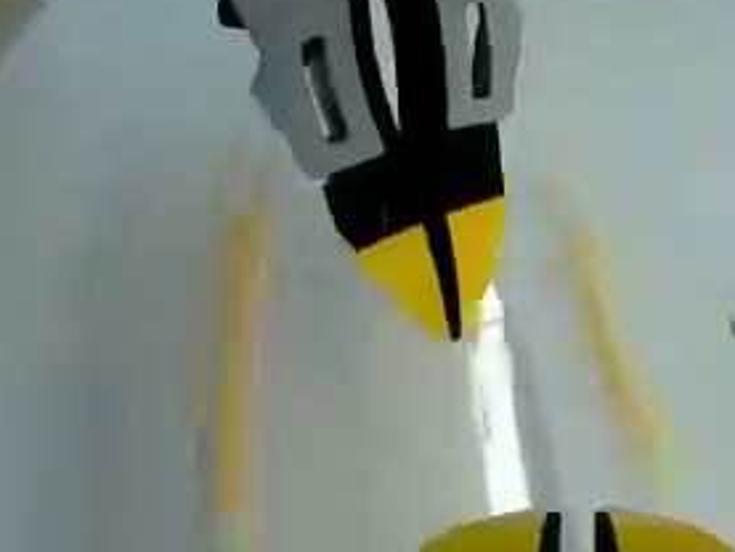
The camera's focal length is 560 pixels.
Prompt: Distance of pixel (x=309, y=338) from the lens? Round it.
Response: About 27 cm

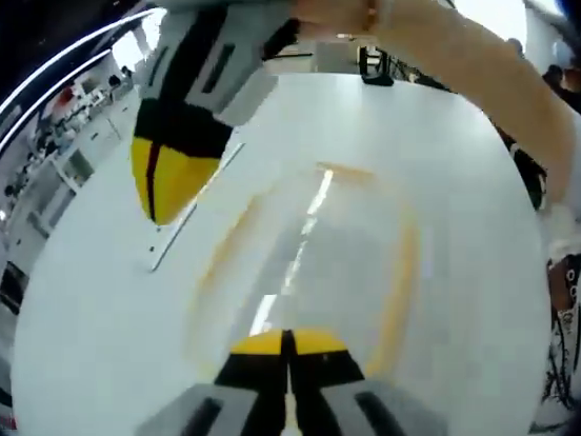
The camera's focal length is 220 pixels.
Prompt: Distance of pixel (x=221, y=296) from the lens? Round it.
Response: About 22 cm

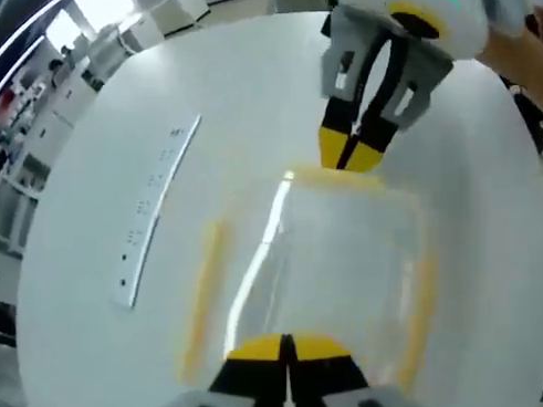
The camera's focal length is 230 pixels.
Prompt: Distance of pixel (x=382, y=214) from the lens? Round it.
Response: About 21 cm

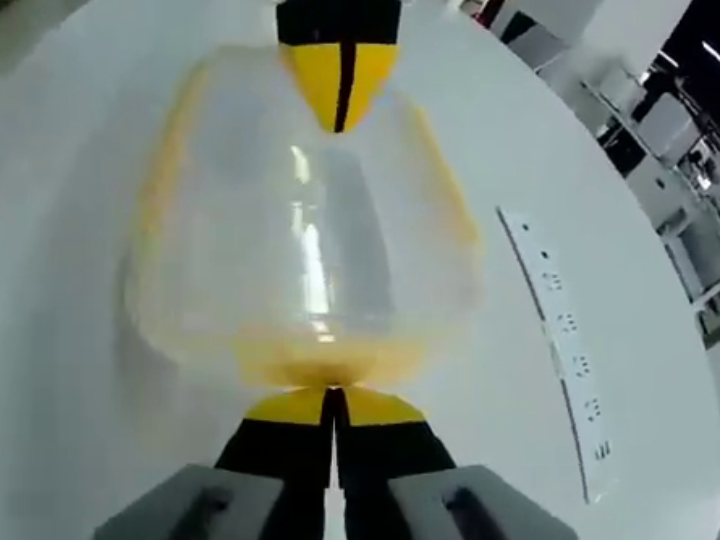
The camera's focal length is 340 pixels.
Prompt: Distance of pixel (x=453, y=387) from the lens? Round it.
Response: About 20 cm

